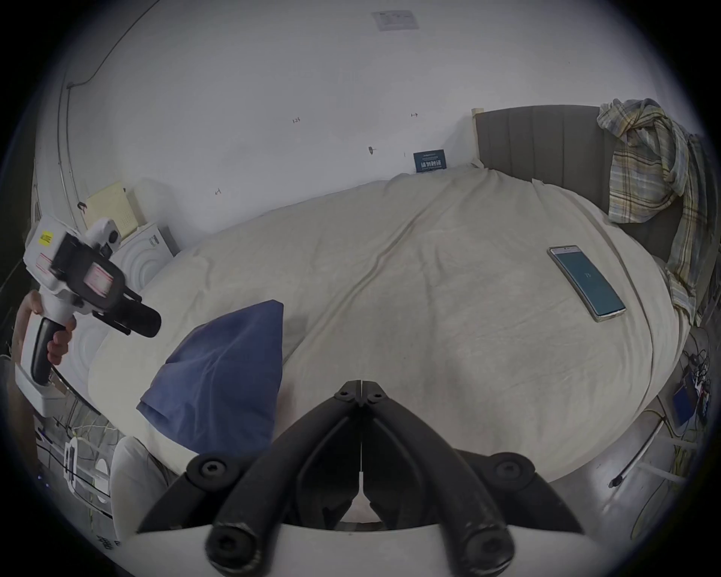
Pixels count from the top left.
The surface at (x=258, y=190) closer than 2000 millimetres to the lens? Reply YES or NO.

YES

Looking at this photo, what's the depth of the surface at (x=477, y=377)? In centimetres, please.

17.8 centimetres

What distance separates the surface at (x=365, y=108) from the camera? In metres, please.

0.848 metres

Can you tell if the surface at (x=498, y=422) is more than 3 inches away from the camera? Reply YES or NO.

YES

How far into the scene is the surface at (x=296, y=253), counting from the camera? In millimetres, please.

497 millimetres

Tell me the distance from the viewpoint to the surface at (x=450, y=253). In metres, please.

0.340 metres

